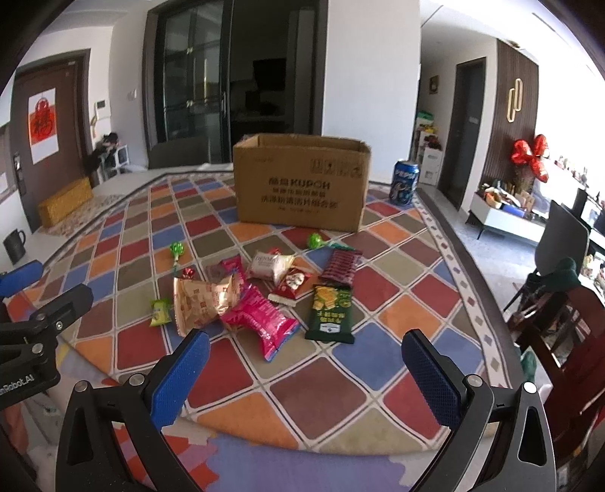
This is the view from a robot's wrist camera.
**Estimate the distance between the camera and the cardboard box at pixel 290,180. Report lengths in metres. Round it. Number only.**
0.37

**In this image, is the dark green packet at pixel 331,310 narrower than 0.03m? True or false?**
False

**The pink packet at pixel 255,313 is how far from the camera? Report lengths in metres. Round it. Number only.**
0.22

**Let me know the depth of the Pepsi can at pixel 406,171. Report lengths in metres. Round it. Number only.**
0.49

